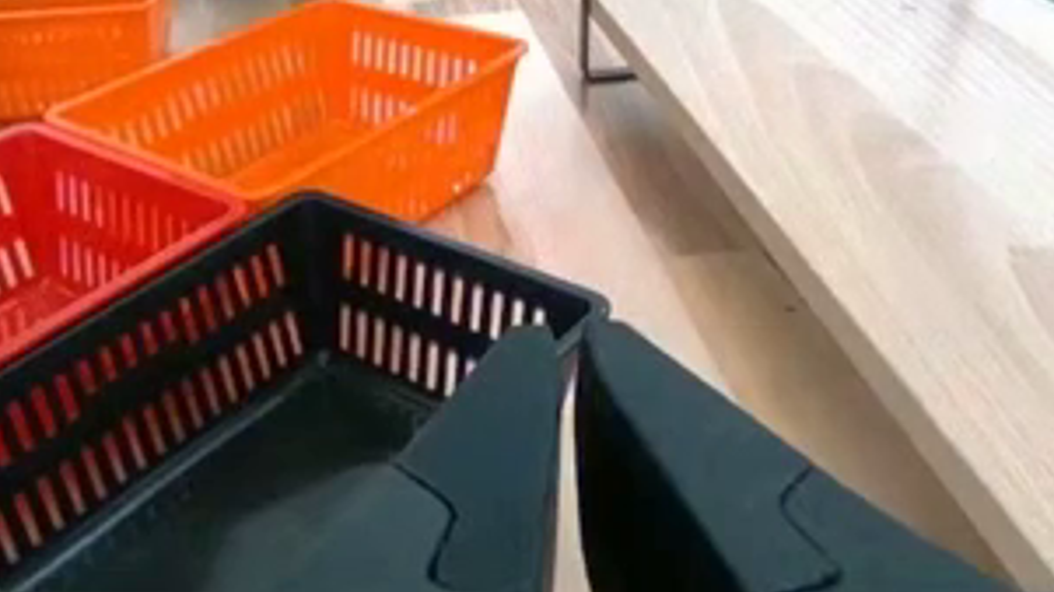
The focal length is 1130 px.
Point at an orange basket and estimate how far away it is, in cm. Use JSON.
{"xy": [341, 99], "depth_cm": 57.1}
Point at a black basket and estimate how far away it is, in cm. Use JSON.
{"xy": [145, 467], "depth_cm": 33.5}
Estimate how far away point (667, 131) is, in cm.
54.0
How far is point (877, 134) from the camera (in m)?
0.435
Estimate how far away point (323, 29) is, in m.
0.561
